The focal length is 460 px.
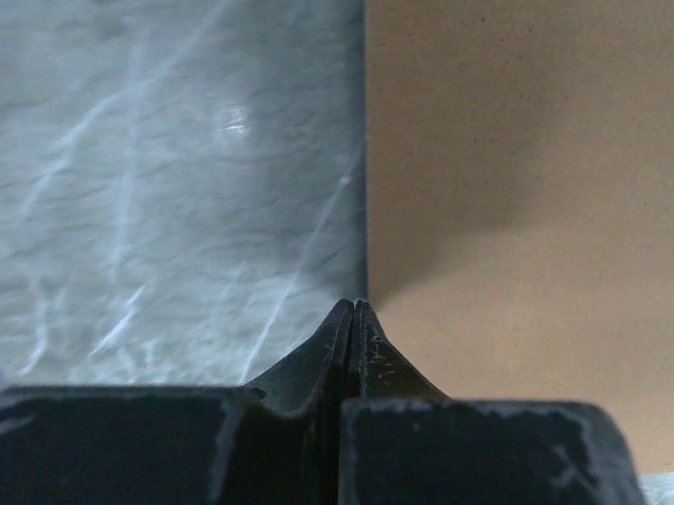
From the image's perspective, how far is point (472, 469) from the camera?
1.18 inches

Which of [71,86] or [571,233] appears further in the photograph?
[571,233]

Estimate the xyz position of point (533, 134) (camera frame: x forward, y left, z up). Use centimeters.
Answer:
(11.4, -5.1, 3.1)

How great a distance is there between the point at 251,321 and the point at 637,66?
0.135m

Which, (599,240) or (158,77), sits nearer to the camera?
(158,77)

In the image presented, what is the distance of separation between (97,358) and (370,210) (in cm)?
11.7

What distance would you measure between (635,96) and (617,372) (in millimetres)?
131

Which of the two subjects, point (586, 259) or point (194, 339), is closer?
point (586, 259)

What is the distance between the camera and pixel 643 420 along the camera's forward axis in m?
0.219

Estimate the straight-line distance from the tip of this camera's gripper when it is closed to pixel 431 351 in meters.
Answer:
0.043

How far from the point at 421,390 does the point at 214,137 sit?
7.8 cm

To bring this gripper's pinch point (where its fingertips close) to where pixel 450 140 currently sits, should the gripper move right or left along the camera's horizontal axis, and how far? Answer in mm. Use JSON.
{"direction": "right", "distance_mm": 23}

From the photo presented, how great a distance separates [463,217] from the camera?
0.131m

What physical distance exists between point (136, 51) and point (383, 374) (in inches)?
3.37

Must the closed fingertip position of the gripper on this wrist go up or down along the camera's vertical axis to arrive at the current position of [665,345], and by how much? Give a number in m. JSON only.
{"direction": "down", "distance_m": 0.020}

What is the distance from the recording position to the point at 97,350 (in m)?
0.168

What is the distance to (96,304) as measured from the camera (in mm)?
152

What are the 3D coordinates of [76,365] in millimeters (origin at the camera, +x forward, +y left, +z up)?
(174, 95, -42)

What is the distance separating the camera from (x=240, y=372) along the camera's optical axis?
0.181m

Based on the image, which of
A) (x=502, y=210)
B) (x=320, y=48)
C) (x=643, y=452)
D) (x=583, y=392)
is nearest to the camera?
(x=320, y=48)

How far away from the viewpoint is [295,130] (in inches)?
4.47

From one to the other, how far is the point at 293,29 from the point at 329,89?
0.049ft

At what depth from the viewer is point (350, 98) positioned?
0.108m

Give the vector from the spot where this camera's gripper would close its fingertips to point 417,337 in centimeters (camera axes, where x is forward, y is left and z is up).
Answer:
(1.7, -2.4, -1.3)

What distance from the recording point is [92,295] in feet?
0.490

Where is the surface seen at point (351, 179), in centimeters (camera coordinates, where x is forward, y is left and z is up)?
(12.3, -0.4, 2.0)

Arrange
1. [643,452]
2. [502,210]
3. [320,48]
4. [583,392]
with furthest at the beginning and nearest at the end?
[643,452]
[583,392]
[502,210]
[320,48]
